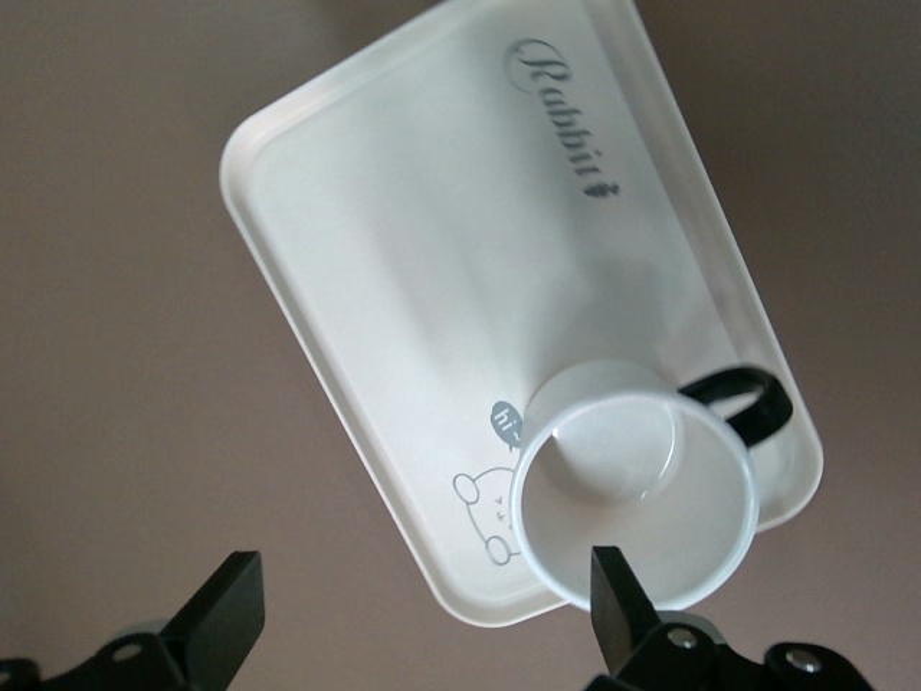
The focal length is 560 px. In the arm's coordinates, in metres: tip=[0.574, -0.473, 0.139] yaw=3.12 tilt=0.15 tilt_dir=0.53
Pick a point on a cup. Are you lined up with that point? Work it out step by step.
Cup: at (631, 464)
Where the gripper would land: (480, 422)
Gap right in the image ≈ 0.080 m
Gap up in the image ≈ -0.021 m
Image right, in the arm's axes = (cos(yaw), sin(yaw)) = (cos(3.12), sin(3.12)) = (-1.000, 0.022)
Image up, in the arm's axes = (-sin(yaw), cos(yaw)) = (-0.022, -1.000)
Move = gap right × image right + gap up × image up = 0.080 × (-1.000, 0.022) + (-0.021) × (-0.022, -1.000) = (-0.080, 0.023) m
Target = tip + move = (0.574, -0.473) + (-0.080, 0.023) = (0.494, -0.450) m
Distance to move = √((-0.080)² + 0.023²) = 0.083 m
Lined up (within 0.02 m)? 0.083 ≥ 0.02, so no
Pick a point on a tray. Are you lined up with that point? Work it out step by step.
Tray: at (475, 212)
Where the gripper would land: (480, 422)
Gap right in the image ≈ 0.000 m
Gap up in the image ≈ 0.111 m
Image right, in the arm's axes = (cos(yaw), sin(yaw)) = (cos(3.12), sin(3.12)) = (-1.000, 0.022)
Image up, in the arm's axes = (-sin(yaw), cos(yaw)) = (-0.022, -1.000)
Move = gap right × image right + gap up × image up = 0.000 × (-1.000, 0.022) + 0.111 × (-0.022, -1.000) = (-0.002, -0.111) m
Target = tip + move = (0.574, -0.473) + (-0.002, -0.111) = (0.572, -0.584) m
Distance to move = √((-0.002)² + (-0.111)²) = 0.111 m
Lined up (within 0.02 m)? 0.111 ≥ 0.02, so no
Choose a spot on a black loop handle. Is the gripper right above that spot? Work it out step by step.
Black loop handle: at (769, 413)
Where the gripper would land: (480, 422)
Gap right in the image ≈ 0.123 m
Gap up in the image ≈ 0.025 m
Image right, in the arm's axes = (cos(yaw), sin(yaw)) = (cos(3.12), sin(3.12)) = (-1.000, 0.022)
Image up, in the arm's axes = (-sin(yaw), cos(yaw)) = (-0.022, -1.000)
Move = gap right × image right + gap up × image up = 0.123 × (-1.000, 0.022) + 0.025 × (-0.022, -1.000) = (-0.124, -0.022) m
Target = tip + move = (0.574, -0.473) + (-0.124, -0.022) = (0.450, -0.495) m
Distance to move = √((-0.124)² + (-0.022)²) = 0.126 m
Lined up (within 0.02 m)? 0.126 ≥ 0.02, so no
